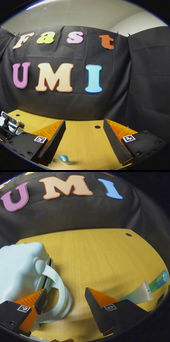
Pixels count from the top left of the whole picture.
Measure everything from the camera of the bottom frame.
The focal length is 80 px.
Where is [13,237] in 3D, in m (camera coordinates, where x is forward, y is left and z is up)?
(0.423, 0.619, 0.217)

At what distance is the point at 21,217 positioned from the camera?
1.077ft

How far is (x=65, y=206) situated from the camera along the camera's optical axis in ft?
1.204

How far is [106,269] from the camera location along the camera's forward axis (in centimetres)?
27.6

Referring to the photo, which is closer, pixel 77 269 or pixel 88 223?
pixel 77 269

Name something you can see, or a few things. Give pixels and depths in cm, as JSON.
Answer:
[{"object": "table", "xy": [102, 254], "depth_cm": 33.2}]

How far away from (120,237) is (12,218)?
0.801 m

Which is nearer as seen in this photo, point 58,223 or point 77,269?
point 77,269

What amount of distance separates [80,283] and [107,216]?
542 millimetres

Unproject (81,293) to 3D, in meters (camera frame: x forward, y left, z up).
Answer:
(0.205, 0.004, -0.125)

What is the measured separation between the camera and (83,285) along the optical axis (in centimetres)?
22.6

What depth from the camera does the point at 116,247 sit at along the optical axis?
0.374 metres

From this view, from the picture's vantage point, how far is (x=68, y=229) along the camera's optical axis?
0.517m

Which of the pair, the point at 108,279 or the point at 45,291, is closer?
the point at 45,291

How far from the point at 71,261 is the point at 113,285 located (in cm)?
19.4

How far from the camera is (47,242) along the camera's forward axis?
0.419m

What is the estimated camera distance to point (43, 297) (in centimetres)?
10.0

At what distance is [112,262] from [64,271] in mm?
198
